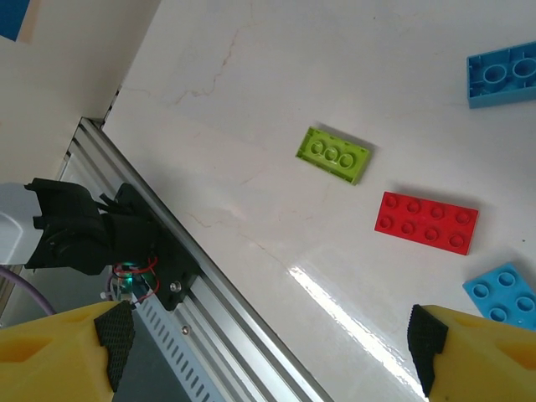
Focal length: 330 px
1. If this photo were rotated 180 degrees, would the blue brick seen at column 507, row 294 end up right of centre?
no
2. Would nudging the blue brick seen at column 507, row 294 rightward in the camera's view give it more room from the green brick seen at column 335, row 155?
yes
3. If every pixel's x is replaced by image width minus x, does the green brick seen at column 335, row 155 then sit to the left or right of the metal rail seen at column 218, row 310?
left
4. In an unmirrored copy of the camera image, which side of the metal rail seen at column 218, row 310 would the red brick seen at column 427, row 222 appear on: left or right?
right
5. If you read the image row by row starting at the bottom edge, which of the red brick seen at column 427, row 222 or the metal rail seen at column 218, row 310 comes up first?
the metal rail
